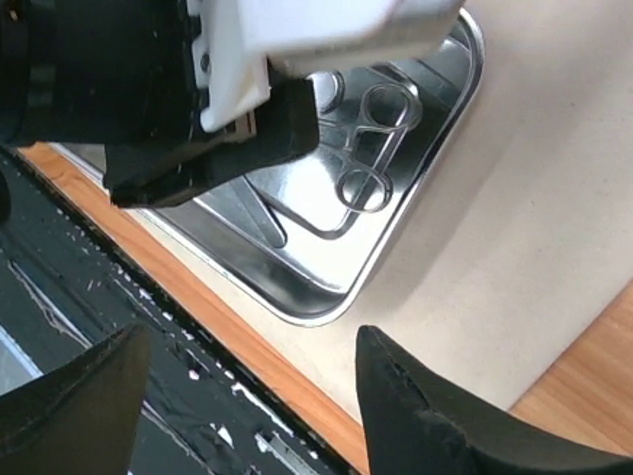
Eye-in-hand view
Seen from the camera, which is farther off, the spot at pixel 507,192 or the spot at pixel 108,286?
the spot at pixel 108,286
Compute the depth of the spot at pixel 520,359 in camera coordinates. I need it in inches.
10.8 inches
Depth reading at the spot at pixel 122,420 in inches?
4.7 inches
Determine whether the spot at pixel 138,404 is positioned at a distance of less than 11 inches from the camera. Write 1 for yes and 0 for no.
1
